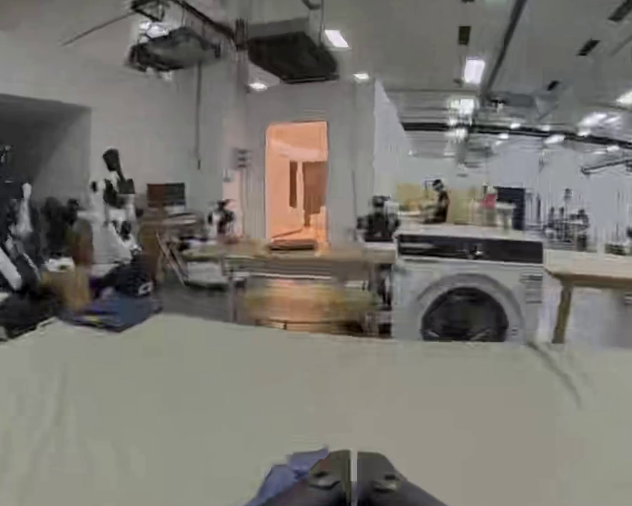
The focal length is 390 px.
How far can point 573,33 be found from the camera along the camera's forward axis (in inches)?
250.82

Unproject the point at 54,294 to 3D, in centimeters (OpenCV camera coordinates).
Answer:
(-213.7, 28.7, 268.2)

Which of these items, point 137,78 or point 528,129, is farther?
point 528,129

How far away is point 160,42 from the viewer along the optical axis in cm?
497.0

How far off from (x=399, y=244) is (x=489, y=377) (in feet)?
2.428

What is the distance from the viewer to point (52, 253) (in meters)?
4.143

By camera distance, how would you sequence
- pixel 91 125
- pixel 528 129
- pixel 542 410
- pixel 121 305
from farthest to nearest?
pixel 528 129 → pixel 91 125 → pixel 121 305 → pixel 542 410

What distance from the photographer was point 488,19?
6.738 metres

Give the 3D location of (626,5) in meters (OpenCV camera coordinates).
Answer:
(5.592, -4.875, 4.621)

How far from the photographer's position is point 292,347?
3.343 feet

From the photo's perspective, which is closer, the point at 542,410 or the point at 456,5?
the point at 542,410

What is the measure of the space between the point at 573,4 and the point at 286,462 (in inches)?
335.80

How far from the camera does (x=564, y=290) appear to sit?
4.275 feet

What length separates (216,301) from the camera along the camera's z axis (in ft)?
11.942

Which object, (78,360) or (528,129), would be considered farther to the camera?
(528,129)

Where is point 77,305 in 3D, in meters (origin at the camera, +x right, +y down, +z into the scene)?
(-2.081, 0.407, 2.939)

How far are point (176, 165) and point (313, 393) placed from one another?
6034 millimetres

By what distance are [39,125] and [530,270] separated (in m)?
6.180

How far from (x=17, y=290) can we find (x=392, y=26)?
27.769ft

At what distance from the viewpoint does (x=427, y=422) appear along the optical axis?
616 millimetres

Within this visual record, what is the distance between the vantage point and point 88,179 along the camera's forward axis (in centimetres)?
451.9

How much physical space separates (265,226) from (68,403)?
6.351 meters

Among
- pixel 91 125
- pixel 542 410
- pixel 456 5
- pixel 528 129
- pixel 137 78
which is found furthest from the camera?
pixel 528 129
